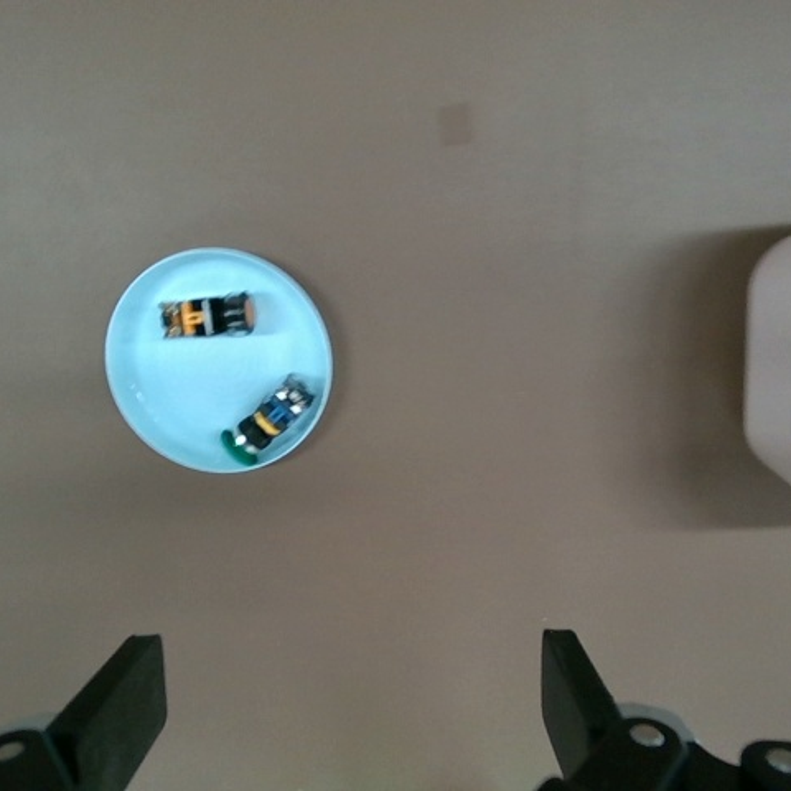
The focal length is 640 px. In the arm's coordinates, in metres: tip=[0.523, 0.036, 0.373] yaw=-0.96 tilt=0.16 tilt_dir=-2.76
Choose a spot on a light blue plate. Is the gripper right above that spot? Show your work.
Light blue plate: pixel (182, 391)
Spot straight below the gripper: (401, 367)
Gap right in the picture ≈ -0.186 m
Gap up in the picture ≈ -0.018 m
Picture right, in the arm's axes = (cos(yaw), sin(yaw)) = (cos(-0.96), sin(-0.96)) = (0.574, -0.819)
Picture up, in the arm's axes = (-sin(yaw), cos(yaw)) = (0.819, 0.574)
Move = gap right * picture right + gap up * picture up = -0.186 * (0.574, -0.819) + (-0.018) * (0.819, 0.574) = (-0.122, 0.142) m
Goal = tip + move = (0.523, 0.036) + (-0.122, 0.142) = (0.401, 0.178) m
Length of the move = sqrt((-0.122)^2 + 0.142^2) = 0.187 m
Lined up (within 0.02 m)? 0.187 >= 0.02, so no
